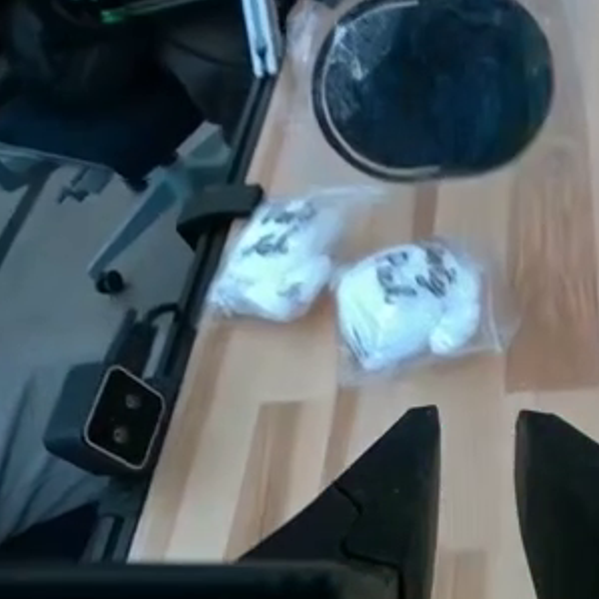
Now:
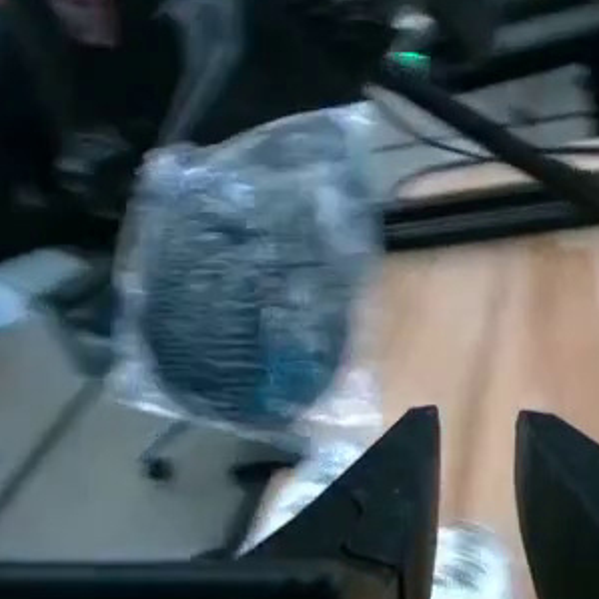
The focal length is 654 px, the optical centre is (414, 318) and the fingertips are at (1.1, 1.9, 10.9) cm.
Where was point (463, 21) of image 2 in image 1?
out of view
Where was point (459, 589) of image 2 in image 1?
[427, 295]
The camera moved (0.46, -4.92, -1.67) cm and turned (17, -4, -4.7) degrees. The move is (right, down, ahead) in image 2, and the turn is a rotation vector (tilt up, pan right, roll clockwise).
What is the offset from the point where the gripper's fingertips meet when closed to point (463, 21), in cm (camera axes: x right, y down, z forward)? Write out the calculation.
Match in image 1: out of view, so can't triangulate
Depth ≈ 18.9 cm
Right of the camera = (x - centre x) * depth / focal length = (463 - 414) * 18.9 / 654 = 1.4 cm
Down from the camera = (y - centre y) * depth / focal length = (21 - 318) * 18.9 / 654 = -8.6 cm
From the fingertips = (right, down, depth) - fingertips = (1.4, -8.6, 18.9) - (1.1, 1.9, 10.9) = (0.3, -10.5, 8.0) cm
Between the fingers? no
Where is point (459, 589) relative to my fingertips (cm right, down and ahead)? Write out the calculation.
Match in image 1: (427, 295)
Lens distortion: small
With the camera's turn undone = (427, 295) rotated by (-17, 4, 4.7) degrees = (468, 496)
Disparity in y = 496 - 589 = -93 px
Pixels from centre = 496 - 318 = 178 px
Depth = (focal length * move down - pixels from centre * move ahead) / disparity = (654 * (-4.92) - 178 * (-1.67)) / (-93) = (-3217.68 - (-297.26)) / (-93) = -2920.42 / (-93) = 31.4 cm
Right of the camera = (x - centre x) * depth / focal length = (459 - 414) * 31.4 / 654 = 2.2 cm
Down from the camera = (y - centre y) * depth / focal length = (589 - 318) * 31.4 / 654 = 13.0 cm
From the fingertips = (right, down, depth) - fingertips = (2.2, 13.0, 31.4) - (1.1, 1.9, 10.9) = (1.1, 11.1, 20.5) cm
Between the fingers? no
